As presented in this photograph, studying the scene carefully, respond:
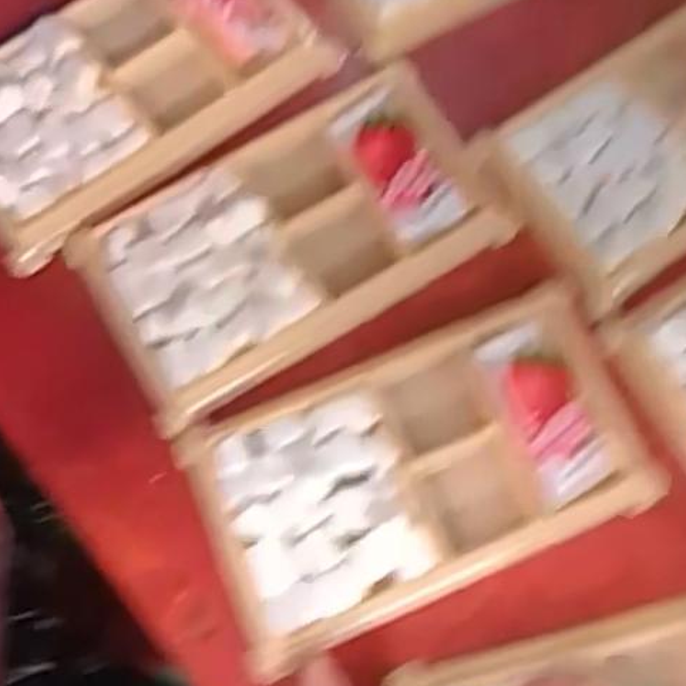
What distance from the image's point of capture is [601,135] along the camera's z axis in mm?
305

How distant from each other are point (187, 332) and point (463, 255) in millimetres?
98

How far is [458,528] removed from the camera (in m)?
0.285

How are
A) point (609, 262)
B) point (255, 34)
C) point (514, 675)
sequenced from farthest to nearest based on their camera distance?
point (255, 34) → point (609, 262) → point (514, 675)

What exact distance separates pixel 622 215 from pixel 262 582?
17.1 centimetres

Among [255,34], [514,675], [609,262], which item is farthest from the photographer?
[255,34]

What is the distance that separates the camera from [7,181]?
0.309 metres

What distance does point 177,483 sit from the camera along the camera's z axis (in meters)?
0.300

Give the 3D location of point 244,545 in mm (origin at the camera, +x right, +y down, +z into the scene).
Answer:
(-29, 62, 282)

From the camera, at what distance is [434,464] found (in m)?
0.282

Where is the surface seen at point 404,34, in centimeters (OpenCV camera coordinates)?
(2.4, -11.6, 32.3)

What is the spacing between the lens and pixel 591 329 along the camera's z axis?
11.85 inches

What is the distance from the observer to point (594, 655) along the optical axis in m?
0.267

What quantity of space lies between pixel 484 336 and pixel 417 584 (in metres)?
0.082

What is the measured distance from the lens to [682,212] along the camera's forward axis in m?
0.298

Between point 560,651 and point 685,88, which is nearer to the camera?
point 560,651

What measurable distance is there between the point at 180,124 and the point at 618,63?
0.164 meters

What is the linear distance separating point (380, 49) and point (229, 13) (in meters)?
0.057

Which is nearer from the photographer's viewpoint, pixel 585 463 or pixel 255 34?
pixel 585 463

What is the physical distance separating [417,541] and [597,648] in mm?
63

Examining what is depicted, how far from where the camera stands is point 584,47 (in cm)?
32.5

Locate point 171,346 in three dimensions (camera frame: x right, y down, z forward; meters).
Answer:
(-0.055, 0.000, 0.298)
